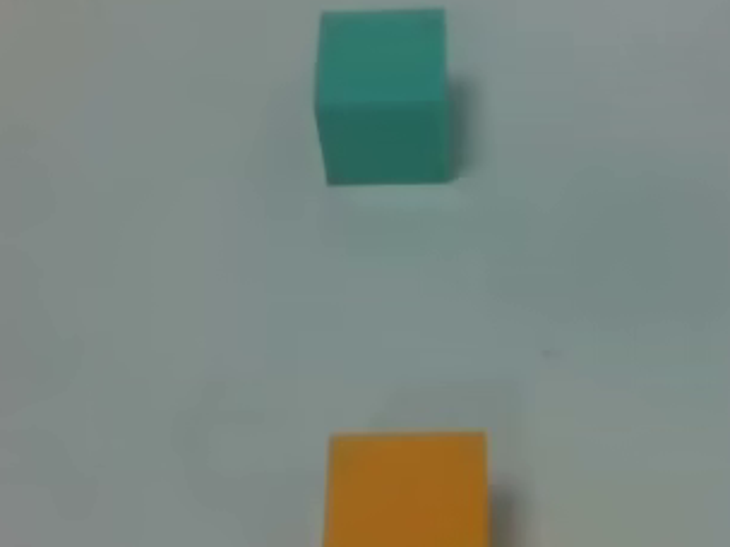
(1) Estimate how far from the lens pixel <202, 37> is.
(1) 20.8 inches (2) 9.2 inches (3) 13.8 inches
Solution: 1
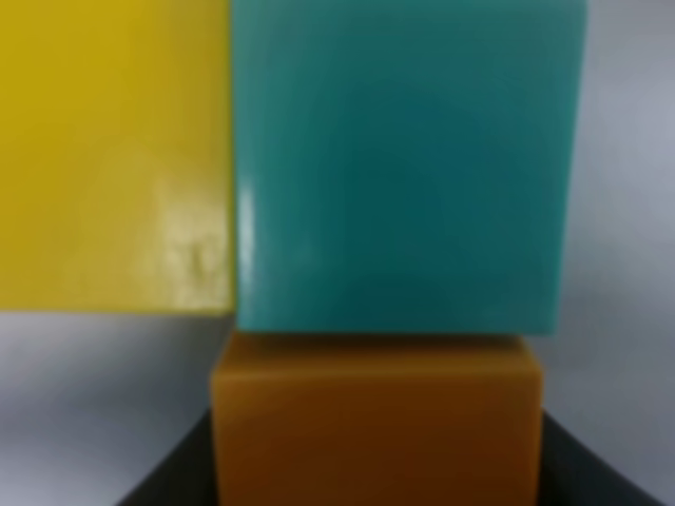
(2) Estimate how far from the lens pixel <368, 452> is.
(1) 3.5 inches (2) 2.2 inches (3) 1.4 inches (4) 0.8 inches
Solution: 1
